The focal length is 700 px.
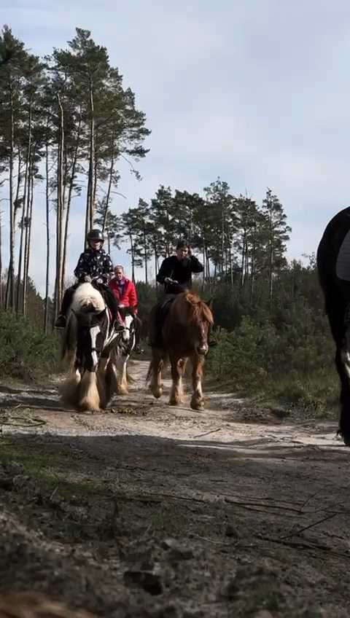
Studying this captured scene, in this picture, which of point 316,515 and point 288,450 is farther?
point 288,450

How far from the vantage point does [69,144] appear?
3847 cm

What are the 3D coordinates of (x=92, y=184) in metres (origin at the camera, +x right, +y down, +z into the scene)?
(-4.30, -6.55, 36.84)

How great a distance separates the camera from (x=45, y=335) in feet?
63.8

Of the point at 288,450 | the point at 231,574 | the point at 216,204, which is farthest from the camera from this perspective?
the point at 216,204

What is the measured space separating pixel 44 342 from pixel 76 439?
11734 mm

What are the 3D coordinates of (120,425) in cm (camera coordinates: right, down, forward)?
(-66, 142, 851)

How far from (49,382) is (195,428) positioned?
8005mm

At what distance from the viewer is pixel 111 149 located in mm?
38656

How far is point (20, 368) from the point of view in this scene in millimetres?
16156

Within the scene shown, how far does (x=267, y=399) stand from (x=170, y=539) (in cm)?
1036

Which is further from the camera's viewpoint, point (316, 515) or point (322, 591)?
point (316, 515)

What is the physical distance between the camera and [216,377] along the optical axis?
18.4 metres

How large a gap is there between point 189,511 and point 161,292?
10554 mm

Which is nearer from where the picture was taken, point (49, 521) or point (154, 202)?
point (49, 521)

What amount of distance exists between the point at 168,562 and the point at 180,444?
5046mm

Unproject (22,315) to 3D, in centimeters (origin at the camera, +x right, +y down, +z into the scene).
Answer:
(-426, 19, 1970)

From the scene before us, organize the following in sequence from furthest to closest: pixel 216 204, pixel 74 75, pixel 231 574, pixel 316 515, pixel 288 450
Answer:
1. pixel 216 204
2. pixel 74 75
3. pixel 288 450
4. pixel 316 515
5. pixel 231 574

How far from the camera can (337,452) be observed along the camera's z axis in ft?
23.7

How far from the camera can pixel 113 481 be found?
4516 millimetres

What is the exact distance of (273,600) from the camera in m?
2.03

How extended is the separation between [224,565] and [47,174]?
40186 millimetres

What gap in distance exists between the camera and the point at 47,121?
3806 cm
